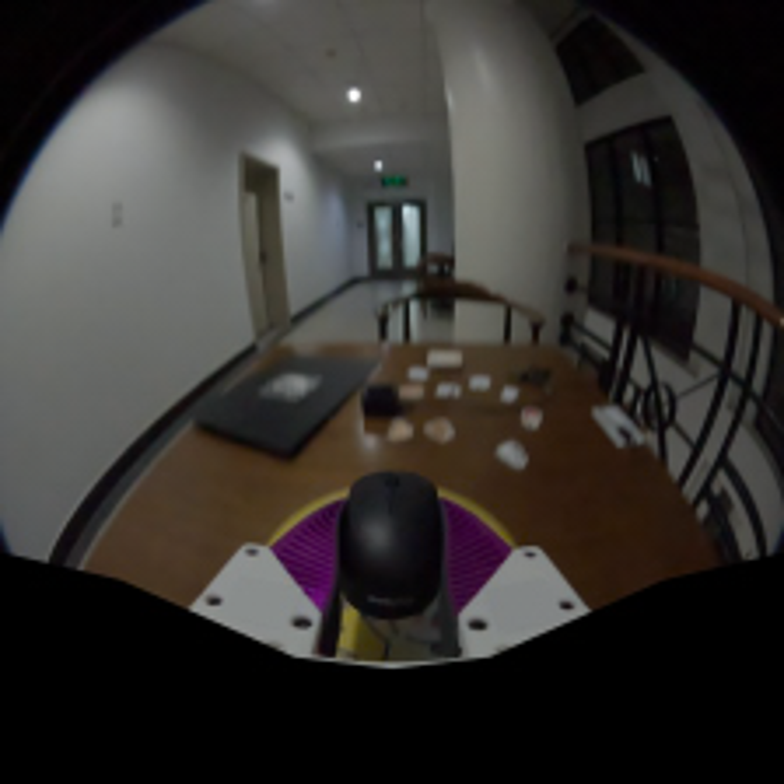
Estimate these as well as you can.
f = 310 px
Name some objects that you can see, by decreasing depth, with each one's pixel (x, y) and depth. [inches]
- wooden chair: [432, 288]; 51.7 in
- small white object: [435, 358]; 22.9 in
- small white object: [446, 390]; 19.6 in
- small beige object: [407, 393]; 19.4 in
- small white object: [509, 397]; 18.5 in
- black laptop: [281, 407]; 17.2 in
- small white object: [533, 414]; 16.6 in
- small beige object: [400, 428]; 16.0 in
- small beige object: [439, 428]; 15.8 in
- small white object: [610, 418]; 15.6 in
- small white object: [512, 453]; 13.7 in
- purple round mat: [306, 551]; 3.8 in
- small white object: [526, 596]; 2.7 in
- small white object: [257, 596]; 2.7 in

